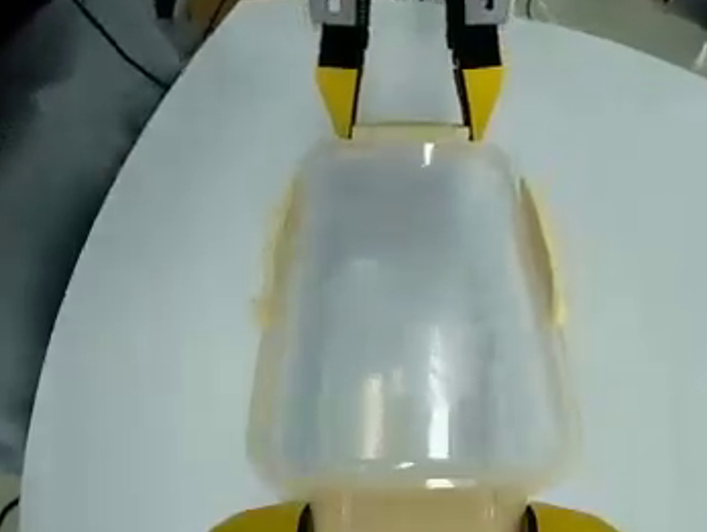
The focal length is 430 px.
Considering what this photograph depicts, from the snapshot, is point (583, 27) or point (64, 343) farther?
point (583, 27)

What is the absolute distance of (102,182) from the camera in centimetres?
35.7

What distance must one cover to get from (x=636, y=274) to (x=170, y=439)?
0.359 m

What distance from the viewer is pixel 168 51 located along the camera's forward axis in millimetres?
439

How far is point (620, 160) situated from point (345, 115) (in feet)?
1.039

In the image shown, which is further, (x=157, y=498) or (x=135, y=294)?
(x=135, y=294)

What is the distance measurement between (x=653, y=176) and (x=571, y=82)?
16.6cm

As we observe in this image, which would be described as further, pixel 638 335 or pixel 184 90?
pixel 184 90

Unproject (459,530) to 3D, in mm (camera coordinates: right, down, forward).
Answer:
(28, 74, 101)

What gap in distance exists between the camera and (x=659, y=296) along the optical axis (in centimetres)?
28.0

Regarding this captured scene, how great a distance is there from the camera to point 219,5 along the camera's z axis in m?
1.789

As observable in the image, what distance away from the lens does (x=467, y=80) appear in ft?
0.641

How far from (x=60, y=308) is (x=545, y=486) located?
0.358 meters

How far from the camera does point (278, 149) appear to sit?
358mm

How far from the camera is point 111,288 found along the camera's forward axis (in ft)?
0.930

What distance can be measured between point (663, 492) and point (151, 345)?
0.354 meters

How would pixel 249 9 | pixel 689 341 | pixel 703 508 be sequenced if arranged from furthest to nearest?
pixel 249 9, pixel 689 341, pixel 703 508

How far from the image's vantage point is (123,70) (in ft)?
1.256

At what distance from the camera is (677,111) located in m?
0.446

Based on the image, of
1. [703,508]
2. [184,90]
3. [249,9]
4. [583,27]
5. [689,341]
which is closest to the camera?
[703,508]

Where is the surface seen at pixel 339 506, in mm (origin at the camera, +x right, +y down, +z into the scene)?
(-6, 67, 107)

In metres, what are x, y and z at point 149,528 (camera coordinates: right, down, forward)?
(-0.125, 0.148, 0.196)

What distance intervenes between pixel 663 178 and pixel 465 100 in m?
0.307
